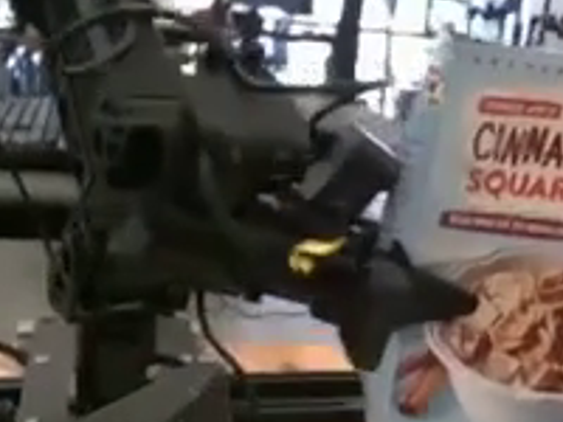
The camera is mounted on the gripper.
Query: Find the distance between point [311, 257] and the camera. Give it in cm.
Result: 49.4
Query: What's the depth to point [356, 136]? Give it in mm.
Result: 493
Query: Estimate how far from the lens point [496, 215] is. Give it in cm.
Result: 48.6
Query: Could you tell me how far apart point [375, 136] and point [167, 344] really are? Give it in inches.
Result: 10.3
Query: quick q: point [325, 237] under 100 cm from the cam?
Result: Yes.
